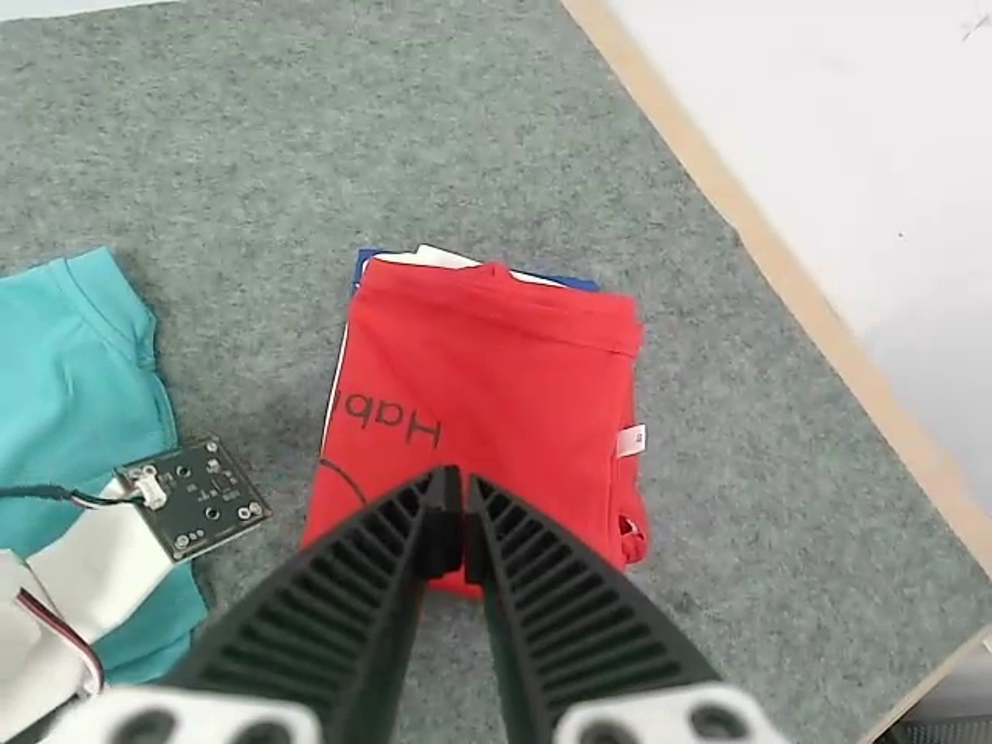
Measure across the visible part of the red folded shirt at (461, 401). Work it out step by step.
Real size ≈ 15.1 cm
Opposite edges: (331, 391), (632, 416)
Size in pixels = √((632 − 331)² + (416 − 391)²) = 302 px
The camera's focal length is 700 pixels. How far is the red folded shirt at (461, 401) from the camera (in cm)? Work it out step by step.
Depth = focal length × real size / size in pixels = 700 × 15.1 / 302 = 35.0 cm
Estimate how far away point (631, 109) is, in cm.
54.9
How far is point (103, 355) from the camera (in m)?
0.345
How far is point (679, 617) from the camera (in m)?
0.375
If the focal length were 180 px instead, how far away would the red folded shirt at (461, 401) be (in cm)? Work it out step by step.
Depth = focal length × real size / size in pixels = 180 × 15.1 / 302 = 9.0 cm
